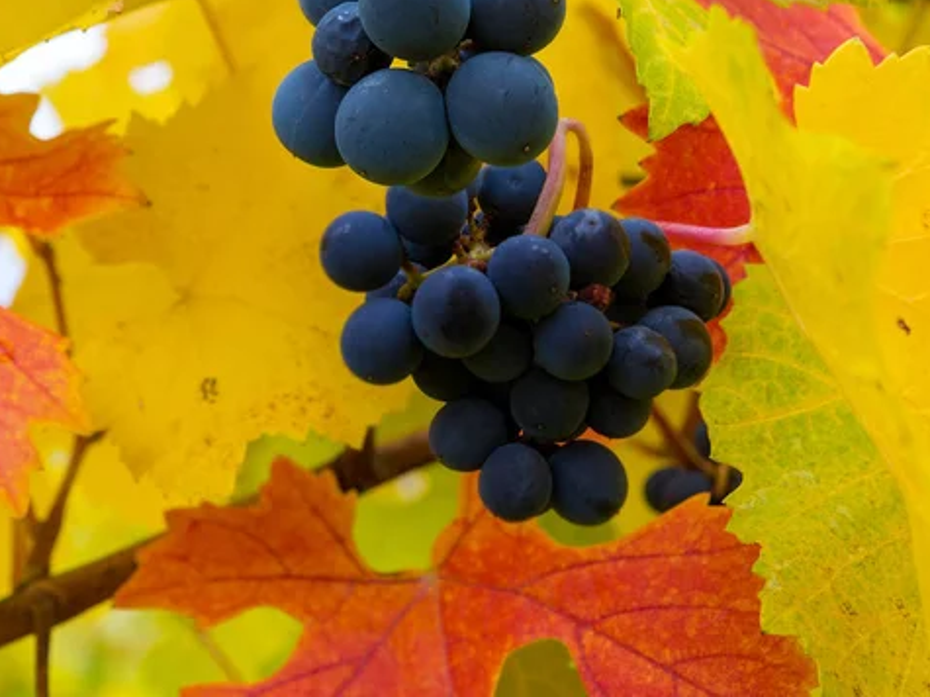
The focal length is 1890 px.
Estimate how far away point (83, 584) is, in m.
0.378
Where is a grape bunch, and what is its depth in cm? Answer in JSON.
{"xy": [525, 333], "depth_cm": 31.1}
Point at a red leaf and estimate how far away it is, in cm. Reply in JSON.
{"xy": [701, 145], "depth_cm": 35.0}
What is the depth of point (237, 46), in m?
0.408
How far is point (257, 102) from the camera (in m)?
0.385
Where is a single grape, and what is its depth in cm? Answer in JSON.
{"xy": [392, 128], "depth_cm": 27.3}
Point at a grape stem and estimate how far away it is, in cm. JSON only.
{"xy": [560, 177], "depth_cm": 30.9}
